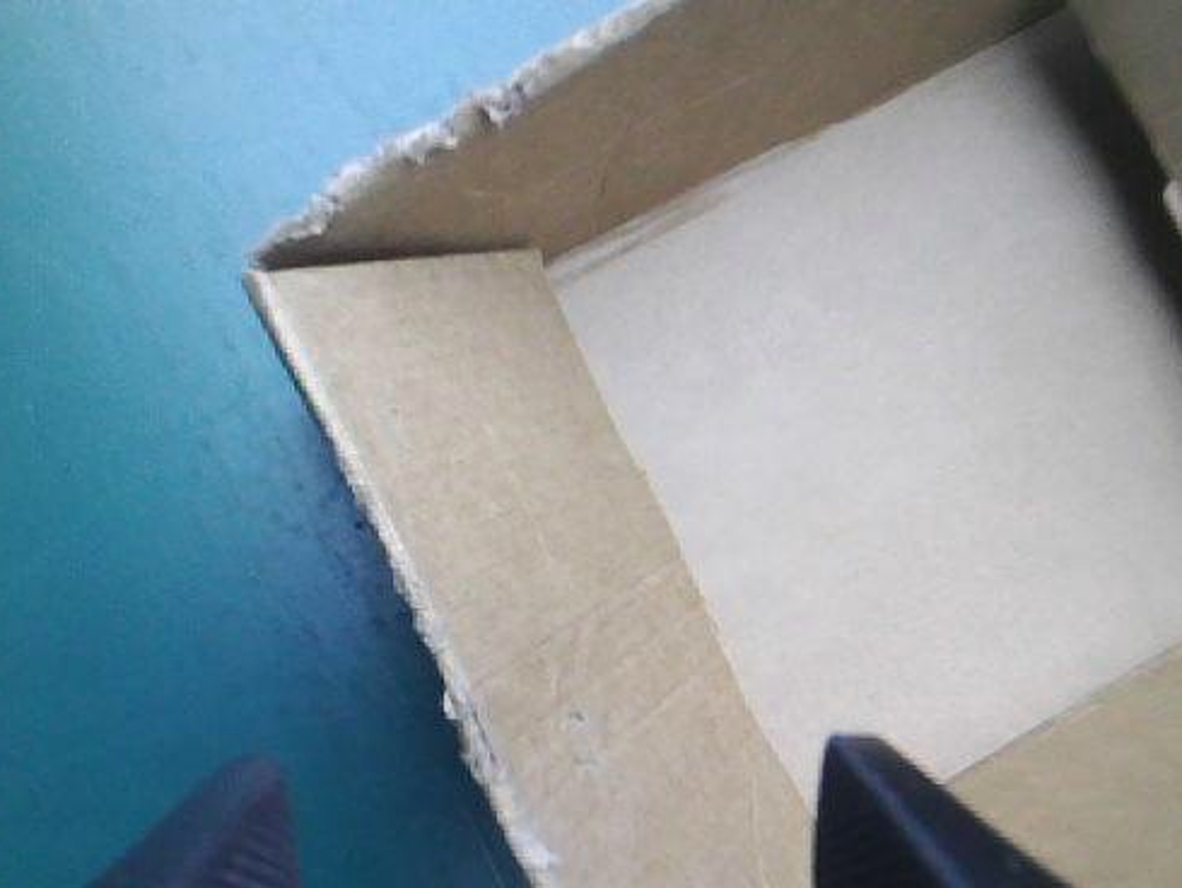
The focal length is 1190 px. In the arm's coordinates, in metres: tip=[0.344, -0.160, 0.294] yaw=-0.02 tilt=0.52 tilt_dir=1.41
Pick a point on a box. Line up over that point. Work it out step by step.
Box: pixel (782, 387)
Spot straight below the gripper: (488, 756)
Gap right in the image: about 0.083 m
Gap up in the image: about 0.099 m
Image right, in the arm's axes = (cos(yaw), sin(yaw)) = (cos(-0.02), sin(-0.02)) = (1.000, -0.020)
Image up, in the arm's axes = (-sin(yaw), cos(yaw)) = (0.020, 1.000)
Move = gap right * image right + gap up * image up = 0.083 * (1.000, -0.020) + 0.099 * (0.020, 1.000) = (0.085, 0.097) m
New position = tip + move = (0.344, -0.160) + (0.085, 0.097) = (0.429, -0.063) m
Length of the move = sqrt(0.085^2 + 0.097^2) = 0.129 m
Lined up before the move (within 0.02 m)? 0.129 >= 0.02, so no
